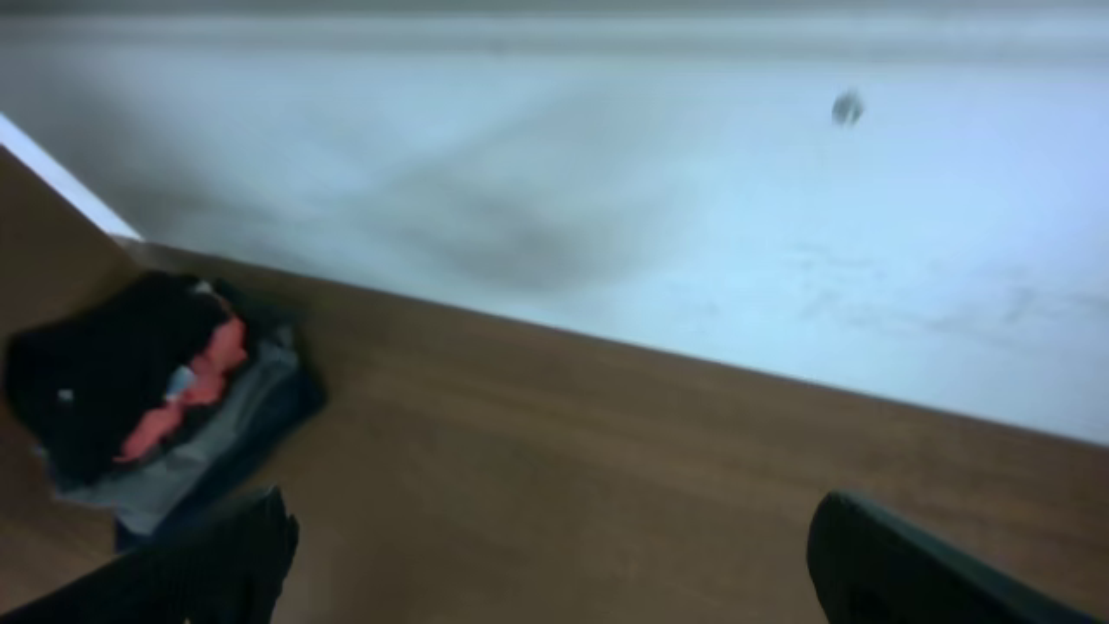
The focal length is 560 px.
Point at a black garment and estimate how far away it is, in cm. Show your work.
Location: (94, 363)
Opposite edges: (36, 437), (164, 272)
Size in pixels = √((164 − 36)² + (437 − 272)²) = 209 px
Actual size ≈ 22.0 cm
Distance from the camera = focal length × actual size / size in pixels = 560 × 22.0 / 209 = 58.9 cm
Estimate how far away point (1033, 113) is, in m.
0.312
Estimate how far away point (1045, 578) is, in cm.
46.4
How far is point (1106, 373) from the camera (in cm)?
44.5
